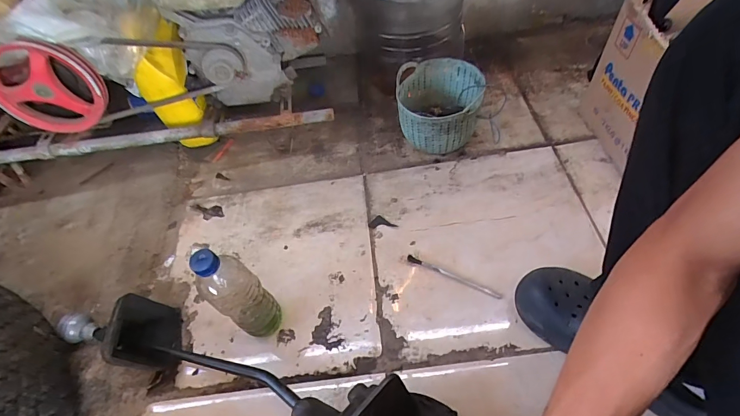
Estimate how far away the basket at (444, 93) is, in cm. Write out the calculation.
Edge pixels: (441, 57), (441, 154)
Actual size parallel to the image plane ≈ 21.0 cm
Size in the image = 154 - 57 = 97 px
Focal length ≈ 380 px
Depth = focal length × actual size / size in the image = 380 × 21.0 / 97 = 82.3 cm
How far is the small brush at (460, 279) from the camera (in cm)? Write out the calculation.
Edge pixels: (406, 257), (502, 297)
Actual size parallel to the image plane ≈ 17.9 cm
Size in the image = √((502 - 406)² + (297 - 257)²) = 104 px
Depth = focal length × actual size / size in the image = 380 × 17.9 / 104 = 65.4 cm
